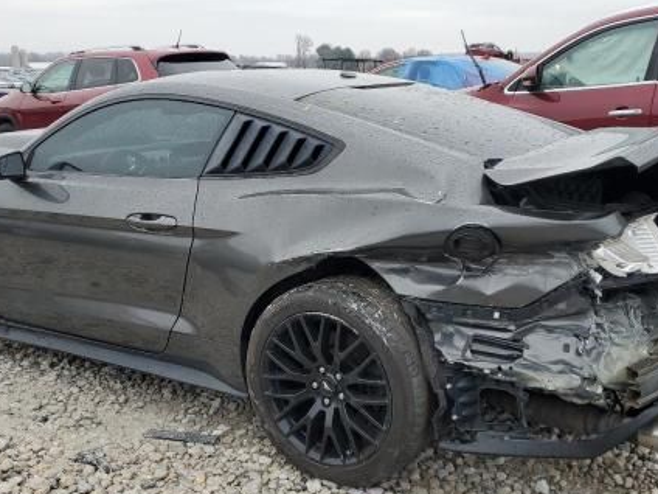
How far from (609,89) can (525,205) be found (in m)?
3.87

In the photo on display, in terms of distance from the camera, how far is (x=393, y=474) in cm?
284

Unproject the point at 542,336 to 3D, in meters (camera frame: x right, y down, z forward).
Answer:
(0.67, 0.28, 2.53)

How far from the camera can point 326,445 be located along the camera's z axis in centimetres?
294

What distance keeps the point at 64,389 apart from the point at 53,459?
0.65 m

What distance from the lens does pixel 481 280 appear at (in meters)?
2.55

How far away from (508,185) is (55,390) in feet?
7.87

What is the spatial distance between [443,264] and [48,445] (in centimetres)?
184

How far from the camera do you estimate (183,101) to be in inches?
135

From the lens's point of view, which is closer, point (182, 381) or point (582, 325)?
point (582, 325)

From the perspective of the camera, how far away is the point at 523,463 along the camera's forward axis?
10.2 feet

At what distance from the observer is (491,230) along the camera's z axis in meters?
2.53

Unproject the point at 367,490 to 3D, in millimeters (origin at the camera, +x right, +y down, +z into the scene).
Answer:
(138, 884, 2919)

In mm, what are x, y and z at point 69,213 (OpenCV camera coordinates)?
(-1132, -145, 3524)

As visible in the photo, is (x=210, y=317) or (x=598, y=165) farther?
(x=210, y=317)

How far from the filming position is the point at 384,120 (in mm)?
3107

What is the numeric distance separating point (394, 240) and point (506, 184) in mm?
403

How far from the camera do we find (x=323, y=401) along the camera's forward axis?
9.53 ft

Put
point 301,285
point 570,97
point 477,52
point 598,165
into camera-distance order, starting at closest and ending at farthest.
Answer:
point 598,165 → point 301,285 → point 570,97 → point 477,52

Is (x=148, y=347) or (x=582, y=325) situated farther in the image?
(x=148, y=347)

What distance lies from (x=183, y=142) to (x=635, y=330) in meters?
1.91

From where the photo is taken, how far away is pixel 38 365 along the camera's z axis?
13.4ft

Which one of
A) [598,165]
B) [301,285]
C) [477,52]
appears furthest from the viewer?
[477,52]
